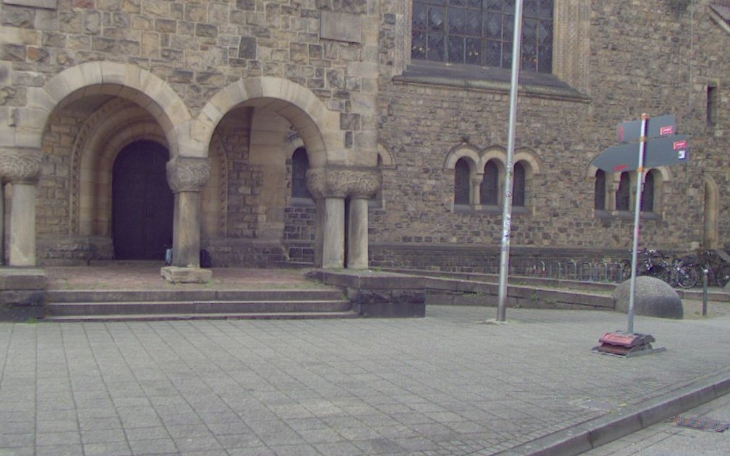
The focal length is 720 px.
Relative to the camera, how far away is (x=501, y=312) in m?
12.3

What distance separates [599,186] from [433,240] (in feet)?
22.2

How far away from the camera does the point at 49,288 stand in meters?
10.2

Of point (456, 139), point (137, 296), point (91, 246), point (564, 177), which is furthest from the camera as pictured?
point (564, 177)

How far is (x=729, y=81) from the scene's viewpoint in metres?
28.7

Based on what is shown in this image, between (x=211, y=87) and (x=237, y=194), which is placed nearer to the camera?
(x=211, y=87)

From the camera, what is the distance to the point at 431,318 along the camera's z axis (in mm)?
11739

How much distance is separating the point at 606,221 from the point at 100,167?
16.4 metres

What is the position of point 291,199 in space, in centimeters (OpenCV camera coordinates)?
(-213, -78, 2037)

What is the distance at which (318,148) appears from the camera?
13501 mm

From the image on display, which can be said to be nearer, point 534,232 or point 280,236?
point 280,236

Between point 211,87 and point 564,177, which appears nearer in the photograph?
point 211,87

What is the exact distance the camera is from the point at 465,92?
74.8ft

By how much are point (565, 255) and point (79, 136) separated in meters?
15.7

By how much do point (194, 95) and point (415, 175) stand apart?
1088 centimetres

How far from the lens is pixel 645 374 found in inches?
322

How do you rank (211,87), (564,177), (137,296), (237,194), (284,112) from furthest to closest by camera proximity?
(564,177) → (237,194) → (284,112) → (211,87) → (137,296)

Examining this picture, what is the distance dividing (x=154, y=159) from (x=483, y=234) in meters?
10.4

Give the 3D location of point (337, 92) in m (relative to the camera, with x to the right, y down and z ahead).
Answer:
(-0.52, -2.36, 13.25)

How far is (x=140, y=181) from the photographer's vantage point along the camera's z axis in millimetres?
17847

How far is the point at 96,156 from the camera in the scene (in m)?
16.9

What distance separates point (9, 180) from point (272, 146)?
26.5ft

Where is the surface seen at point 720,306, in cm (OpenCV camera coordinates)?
(808, 175, 1787)
